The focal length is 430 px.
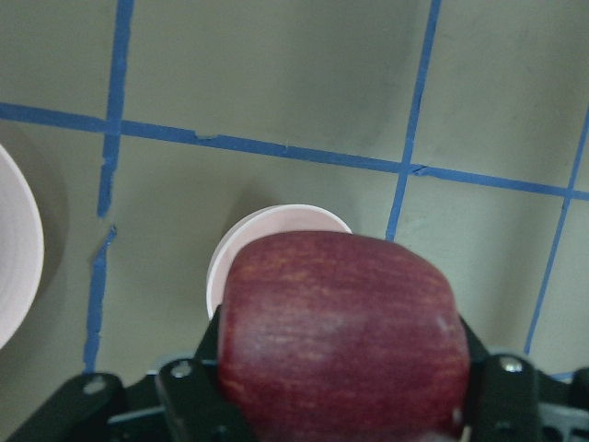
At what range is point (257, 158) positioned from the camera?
33.4cm

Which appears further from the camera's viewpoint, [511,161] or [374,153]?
[511,161]

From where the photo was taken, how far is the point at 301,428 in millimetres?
102

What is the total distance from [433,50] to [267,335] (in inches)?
13.63

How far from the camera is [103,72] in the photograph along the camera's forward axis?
0.280 m

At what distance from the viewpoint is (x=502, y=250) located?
1.534 ft

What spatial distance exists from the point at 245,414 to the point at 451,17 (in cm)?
38.3

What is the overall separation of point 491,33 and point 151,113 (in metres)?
0.315

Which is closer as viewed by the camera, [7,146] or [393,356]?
[393,356]

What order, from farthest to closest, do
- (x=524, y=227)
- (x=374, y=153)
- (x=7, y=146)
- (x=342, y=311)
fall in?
(x=524, y=227)
(x=374, y=153)
(x=7, y=146)
(x=342, y=311)

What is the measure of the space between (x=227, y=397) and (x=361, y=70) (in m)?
0.306

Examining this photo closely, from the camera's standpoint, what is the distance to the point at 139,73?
0.946 feet

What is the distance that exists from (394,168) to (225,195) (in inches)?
6.14

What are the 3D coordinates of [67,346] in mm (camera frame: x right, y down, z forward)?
(-168, 92, 308)

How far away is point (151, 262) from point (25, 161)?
0.105 meters

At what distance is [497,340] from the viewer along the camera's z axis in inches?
19.61

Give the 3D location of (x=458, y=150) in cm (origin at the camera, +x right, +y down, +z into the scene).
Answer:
(15.1, -6.6, 41.3)

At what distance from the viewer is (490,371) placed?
0.340 feet

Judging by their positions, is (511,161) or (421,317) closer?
(421,317)

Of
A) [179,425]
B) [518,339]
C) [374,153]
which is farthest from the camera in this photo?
[518,339]

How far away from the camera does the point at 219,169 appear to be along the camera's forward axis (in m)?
0.324

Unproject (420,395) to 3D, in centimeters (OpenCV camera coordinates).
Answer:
(2.9, 4.3, 10.6)

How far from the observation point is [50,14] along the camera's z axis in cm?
26.2
